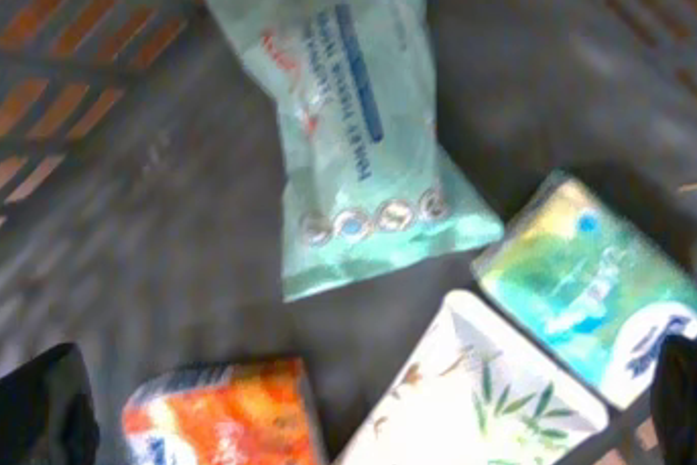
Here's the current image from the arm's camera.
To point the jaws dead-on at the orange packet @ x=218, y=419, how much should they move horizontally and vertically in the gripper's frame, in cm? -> left 6.2 centimetres, down 13.9 centimetres
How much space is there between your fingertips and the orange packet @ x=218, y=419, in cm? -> approximately 19.0 centimetres
